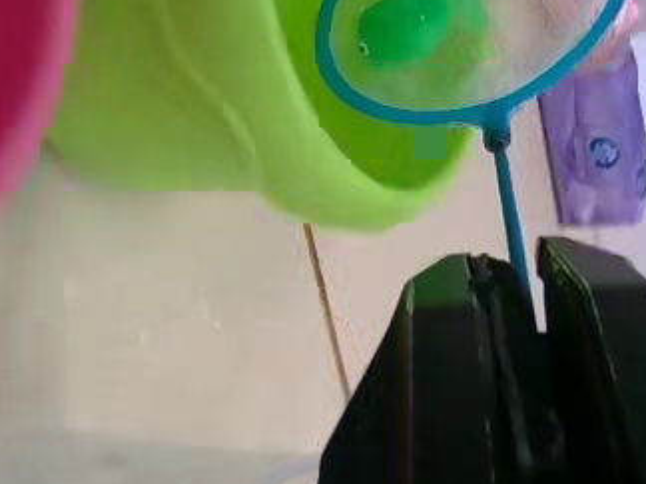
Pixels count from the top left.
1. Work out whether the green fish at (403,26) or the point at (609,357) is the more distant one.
The green fish at (403,26) lies farther out.
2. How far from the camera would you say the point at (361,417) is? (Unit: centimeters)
6.5 centimeters from the camera.
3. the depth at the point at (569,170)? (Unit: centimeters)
Roughly 60.4 centimeters from the viewpoint.
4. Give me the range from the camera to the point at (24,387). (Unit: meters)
Estimated at 0.215 meters.
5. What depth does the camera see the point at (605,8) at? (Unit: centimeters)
Estimated at 16.5 centimeters.
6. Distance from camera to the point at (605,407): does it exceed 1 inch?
yes
